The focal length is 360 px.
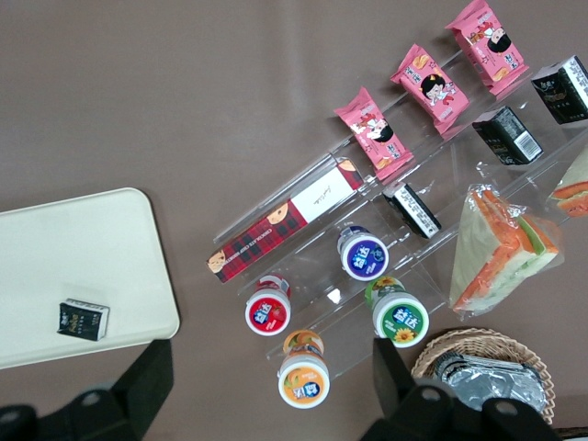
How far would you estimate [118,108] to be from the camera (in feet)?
1.85

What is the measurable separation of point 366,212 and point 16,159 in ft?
1.89

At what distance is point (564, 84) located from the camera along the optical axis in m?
0.42

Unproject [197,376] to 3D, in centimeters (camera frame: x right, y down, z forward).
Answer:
(-17.8, 27.4, 62.1)

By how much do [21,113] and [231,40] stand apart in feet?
1.18

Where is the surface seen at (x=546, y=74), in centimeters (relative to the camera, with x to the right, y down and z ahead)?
(30.7, -18.1, 43.3)

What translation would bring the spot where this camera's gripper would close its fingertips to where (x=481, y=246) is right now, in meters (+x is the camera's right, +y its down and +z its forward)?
(0.202, -0.026, 0.214)

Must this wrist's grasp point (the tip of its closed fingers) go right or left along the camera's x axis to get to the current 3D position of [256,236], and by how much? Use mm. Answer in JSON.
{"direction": "left", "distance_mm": 46}

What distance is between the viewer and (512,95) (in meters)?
0.54

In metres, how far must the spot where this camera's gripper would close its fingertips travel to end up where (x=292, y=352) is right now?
0.27

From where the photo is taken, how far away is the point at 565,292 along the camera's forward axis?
23.38 inches

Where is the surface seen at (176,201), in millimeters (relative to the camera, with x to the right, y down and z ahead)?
(-199, -32, 581)

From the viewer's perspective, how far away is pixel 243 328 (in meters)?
0.61

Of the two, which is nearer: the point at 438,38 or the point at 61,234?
the point at 438,38

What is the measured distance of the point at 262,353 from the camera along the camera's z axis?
0.61 meters

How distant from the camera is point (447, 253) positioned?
22.88 inches

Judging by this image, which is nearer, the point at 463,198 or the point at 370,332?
the point at 463,198

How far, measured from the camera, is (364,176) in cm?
55.7

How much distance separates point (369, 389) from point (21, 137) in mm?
724

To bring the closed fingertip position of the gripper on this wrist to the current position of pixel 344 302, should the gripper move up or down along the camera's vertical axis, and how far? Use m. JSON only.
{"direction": "down", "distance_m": 0.084}

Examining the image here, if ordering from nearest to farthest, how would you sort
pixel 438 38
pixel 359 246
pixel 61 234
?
pixel 359 246 < pixel 438 38 < pixel 61 234

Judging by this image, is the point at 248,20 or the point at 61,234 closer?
the point at 248,20

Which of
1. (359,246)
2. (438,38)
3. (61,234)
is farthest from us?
(61,234)

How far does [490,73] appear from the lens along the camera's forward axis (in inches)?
19.15

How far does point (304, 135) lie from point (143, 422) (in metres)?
0.50

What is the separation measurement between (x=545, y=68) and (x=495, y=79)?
57 millimetres

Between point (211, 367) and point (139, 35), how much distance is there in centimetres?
56.1
